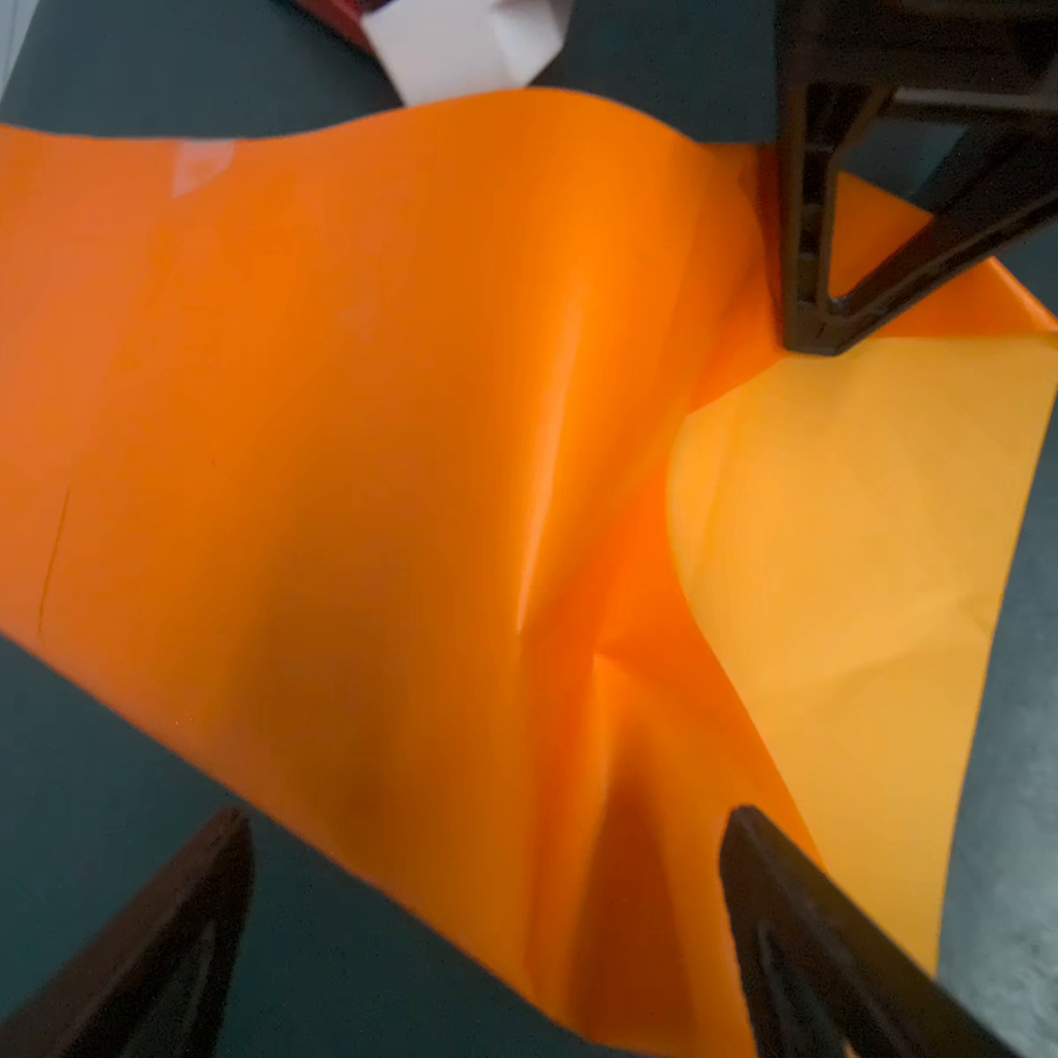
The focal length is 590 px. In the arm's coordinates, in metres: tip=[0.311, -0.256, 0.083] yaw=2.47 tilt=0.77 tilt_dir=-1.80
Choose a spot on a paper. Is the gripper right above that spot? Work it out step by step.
Paper: at (289, 413)
Where the gripper would land: (586, 770)
Gap right in the picture ≈ -0.045 m
Gap up in the picture ≈ 0.076 m
Picture right, in the arm's axes = (cos(yaw), sin(yaw)) = (cos(2.47), sin(2.47)) = (-0.783, 0.622)
Picture up, in the arm's axes = (-sin(yaw), cos(yaw)) = (-0.622, -0.783)
Move = gap right × picture right + gap up × picture up = -0.045 × (-0.783, 0.622) + 0.076 × (-0.622, -0.783) = (-0.012, -0.087) m
New position = tip + move = (0.311, -0.256) + (-0.012, -0.087) = (0.299, -0.343) m
Distance to move = √((-0.012)² + (-0.087)²) = 0.088 m
Lined up (within 0.02 m)? 0.088 ≥ 0.02, so no
